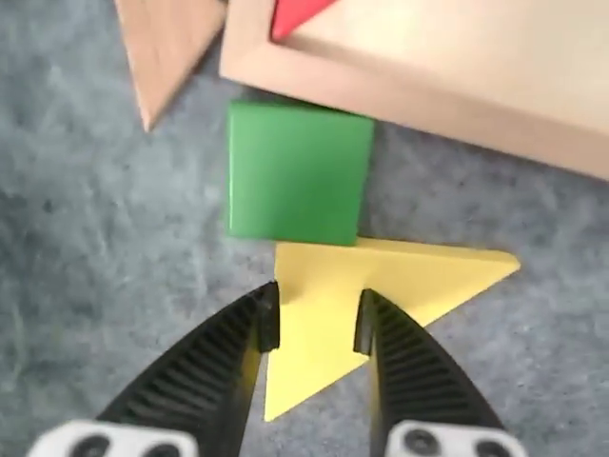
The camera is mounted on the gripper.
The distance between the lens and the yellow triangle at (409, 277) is 123 millimeters.
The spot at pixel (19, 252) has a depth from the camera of 129 millimeters.
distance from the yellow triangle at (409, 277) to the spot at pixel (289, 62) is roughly 66 millimeters
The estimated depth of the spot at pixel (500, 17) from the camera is 98 millimeters.
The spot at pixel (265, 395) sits 150 millimeters from the camera.
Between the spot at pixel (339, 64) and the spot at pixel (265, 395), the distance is 111 millimeters.
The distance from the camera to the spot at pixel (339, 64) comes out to 98 millimeters.
